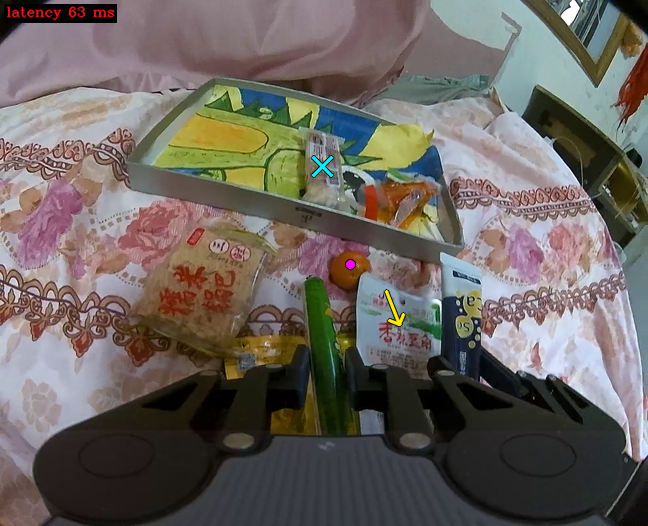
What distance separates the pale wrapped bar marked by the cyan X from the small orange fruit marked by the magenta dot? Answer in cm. Approximately 11.5cm.
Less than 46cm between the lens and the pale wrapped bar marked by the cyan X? Yes.
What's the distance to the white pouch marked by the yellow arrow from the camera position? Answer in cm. It's 24.8cm away.
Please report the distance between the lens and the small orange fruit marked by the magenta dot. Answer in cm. About 25.4cm from the camera.
